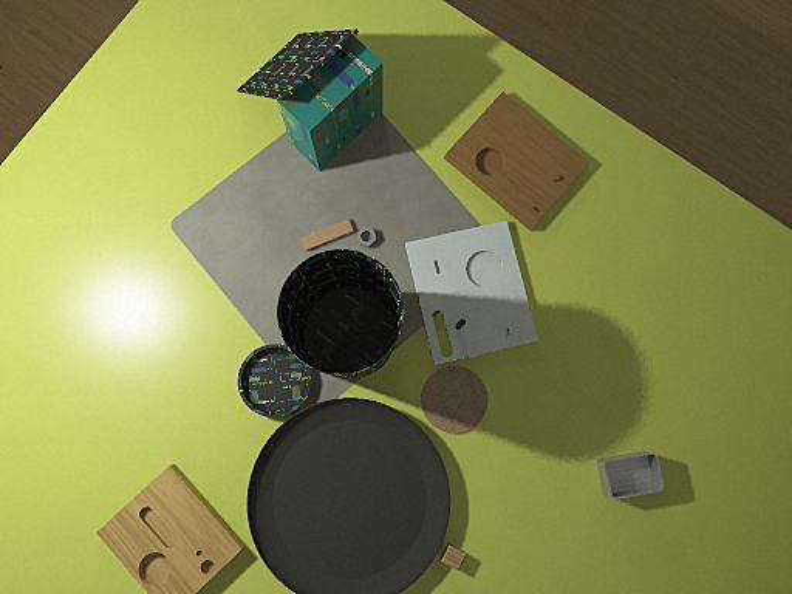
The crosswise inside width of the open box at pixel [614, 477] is 47mm.
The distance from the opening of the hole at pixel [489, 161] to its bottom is 12mm.
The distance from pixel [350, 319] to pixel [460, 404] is 196mm.
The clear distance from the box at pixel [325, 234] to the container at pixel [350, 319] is 69mm.
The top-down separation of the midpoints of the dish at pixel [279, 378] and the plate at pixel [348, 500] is 191mm.
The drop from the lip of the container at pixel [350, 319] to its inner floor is 228mm.
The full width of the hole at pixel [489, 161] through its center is 42mm.
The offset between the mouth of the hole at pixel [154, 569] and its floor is 13mm.
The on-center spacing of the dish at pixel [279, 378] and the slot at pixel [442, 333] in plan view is 243mm.
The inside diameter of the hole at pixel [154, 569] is 42mm.
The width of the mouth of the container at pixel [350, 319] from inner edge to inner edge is 137mm.
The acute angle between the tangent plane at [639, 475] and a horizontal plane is 0°.
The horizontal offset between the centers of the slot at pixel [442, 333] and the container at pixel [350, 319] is 130mm.
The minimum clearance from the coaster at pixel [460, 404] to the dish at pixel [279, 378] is 154mm.
